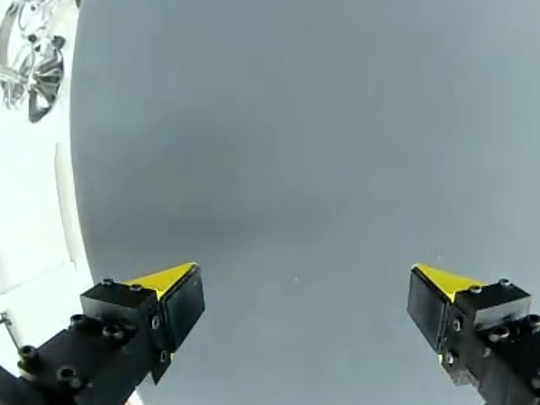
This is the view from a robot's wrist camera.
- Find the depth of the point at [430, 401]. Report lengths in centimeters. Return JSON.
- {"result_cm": 31.1}
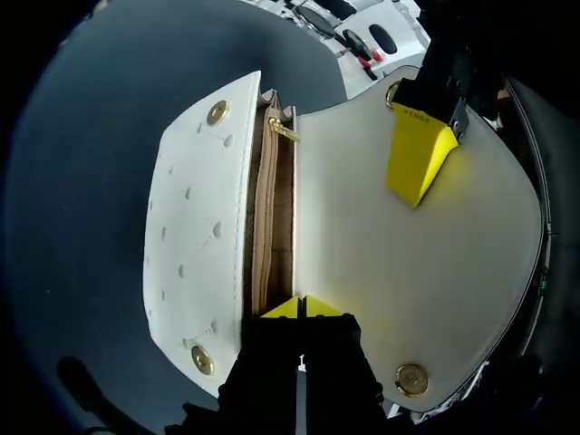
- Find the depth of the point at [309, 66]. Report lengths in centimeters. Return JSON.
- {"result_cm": 33.1}
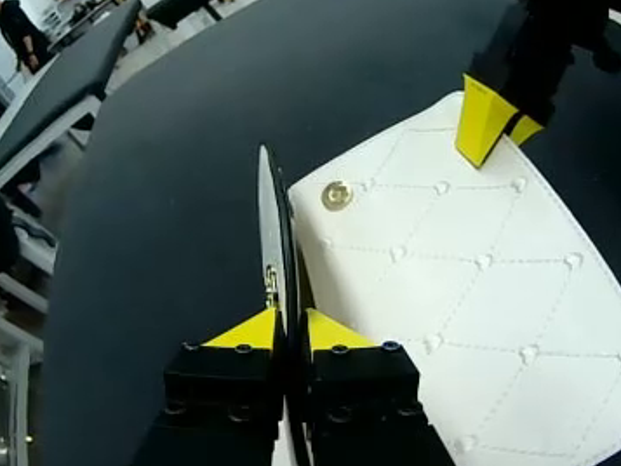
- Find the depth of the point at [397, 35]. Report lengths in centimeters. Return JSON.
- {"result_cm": 36.5}
